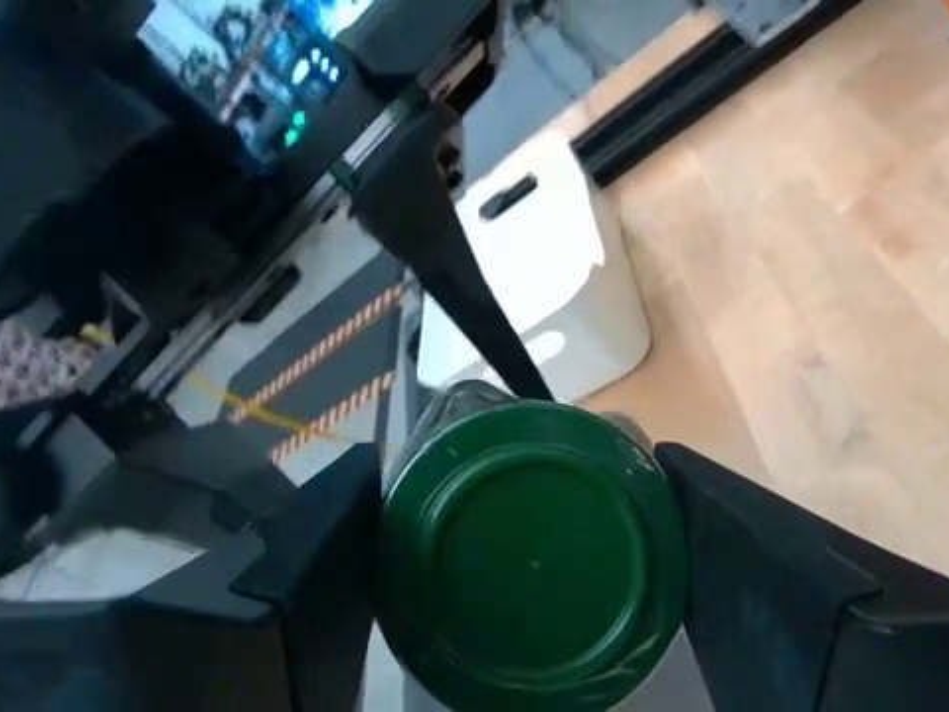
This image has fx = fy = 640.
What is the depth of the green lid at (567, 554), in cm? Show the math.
Real size ≈ 4.2 cm
Endpoints: (379, 558), (684, 553)
Size in pixels = sqrt((684 - 379)^2 + (558 - 553)^2) = 305 px
Depth = focal length * real size / size in pixels = 640 * 4.2 / 305 = 8.8 cm
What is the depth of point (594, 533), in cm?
8.7
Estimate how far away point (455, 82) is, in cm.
15.3
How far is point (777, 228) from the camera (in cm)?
38.9
